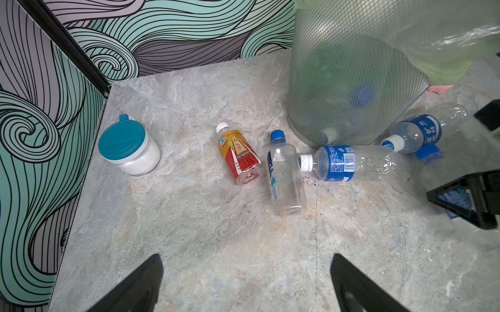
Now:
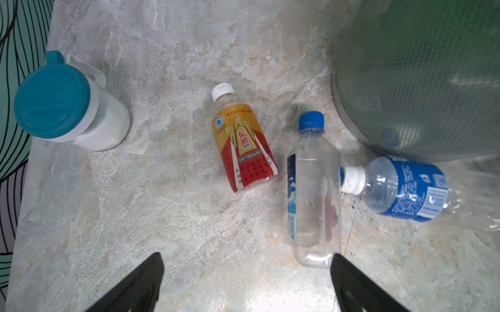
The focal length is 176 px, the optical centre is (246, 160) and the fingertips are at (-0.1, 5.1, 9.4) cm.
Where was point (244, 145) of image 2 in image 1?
[239, 149]
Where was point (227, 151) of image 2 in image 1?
[229, 154]
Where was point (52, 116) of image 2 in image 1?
[122, 146]
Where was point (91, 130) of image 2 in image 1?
[138, 158]
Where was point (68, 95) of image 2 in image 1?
[133, 134]
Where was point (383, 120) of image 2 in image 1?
[314, 127]
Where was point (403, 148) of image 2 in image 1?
[331, 142]
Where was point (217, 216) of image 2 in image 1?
[225, 206]
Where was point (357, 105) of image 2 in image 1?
[300, 123]
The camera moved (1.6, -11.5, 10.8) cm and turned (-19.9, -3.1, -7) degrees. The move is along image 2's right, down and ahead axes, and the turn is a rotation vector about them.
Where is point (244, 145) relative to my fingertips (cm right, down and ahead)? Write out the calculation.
In image 1: (239, 149)
Lens distortion: small
Without the rotation = (239, 149) rotated by (19.9, 3.1, 7) degrees = (254, 83)
Shift in y = 83 − 145 = -62 px
Pixels from centre = 83 − 160 = -77 px
Depth = (focal length × move down − pixels from centre × move ahead) / shift = (176 × (-11.5) − (-77) × 10.8) / (-62) = (-2024 − (-831.6)) / (-62) = -1192.4 / (-62) = 19.2 cm
Right of the camera = (x − centre x) × depth / focal length = (244 − 246) × 19.2 / 176 = -0.2 cm
Down from the camera = (y − centre y) × depth / focal length = (145 − 160) × 19.2 / 176 = -1.6 cm
Offset = (right, down, depth) − fingertips = (-0.2, -1.6, 19.2) − (-0.1, 5.1, 9.4) = (-0.1, -6.7, 9.8) cm
Would the fingertips close on that exact spot? no
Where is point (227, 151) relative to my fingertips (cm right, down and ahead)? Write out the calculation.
In image 1: (229, 154)
Lens distortion: small
Without the rotation = (229, 154) rotated by (19.9, 3.1, 7) degrees = (243, 88)
Shift in y = 88 − 151 = -63 px
Pixels from centre = 88 − 160 = -72 px
Depth = (focal length × move down − pixels from centre × move ahead) / shift = (176 × (-11.5) − (-72) × 10.8) / (-63) = (-2024 − (-777.6)) / (-63) = -1246.4 / (-63) = 19.8 cm
Right of the camera = (x − centre x) × depth / focal length = (227 − 246) × 19.8 / 176 = -2.1 cm
Down from the camera = (y − centre y) × depth / focal length = (151 − 160) × 19.8 / 176 = -1.0 cm
Offset = (right, down, depth) − fingertips = (-2.1, -1.0, 19.8) − (-0.1, 5.1, 9.4) = (-2.0, -6.1, 10.4) cm
Would the fingertips close on that exact spot? no
